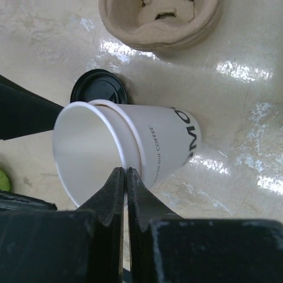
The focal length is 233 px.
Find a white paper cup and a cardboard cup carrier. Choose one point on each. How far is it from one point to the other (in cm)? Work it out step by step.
White paper cup: at (166, 146), depth ≈ 18.4 cm
Cardboard cup carrier: at (159, 20), depth ≈ 19.6 cm
Offset in the image plane ≈ 10.7 cm
Depth offset = 19.6 - 18.4 = 1.2 cm
Distance = sqrt(offset in the image plane^2 + depth offset^2) = sqrt(10.7^2 + 1.2^2) = 10.8 cm
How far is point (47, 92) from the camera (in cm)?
36.1
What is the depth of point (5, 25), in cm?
37.0
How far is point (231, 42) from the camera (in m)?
0.243
